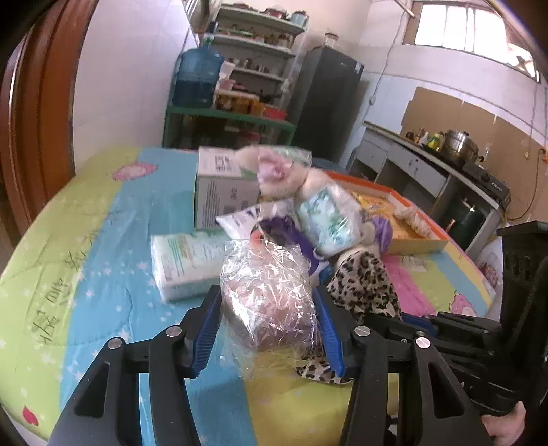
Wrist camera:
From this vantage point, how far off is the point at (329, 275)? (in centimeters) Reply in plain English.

The depth of the point at (329, 275) is 17.6 cm.

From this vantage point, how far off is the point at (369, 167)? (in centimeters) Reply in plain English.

The depth of the point at (369, 167) is 149.7 cm.

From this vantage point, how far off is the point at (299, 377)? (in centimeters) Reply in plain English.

The depth of the point at (299, 377) is 12.3 cm.

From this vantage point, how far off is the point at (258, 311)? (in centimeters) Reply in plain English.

The depth of the point at (258, 311) is 9.1 cm.

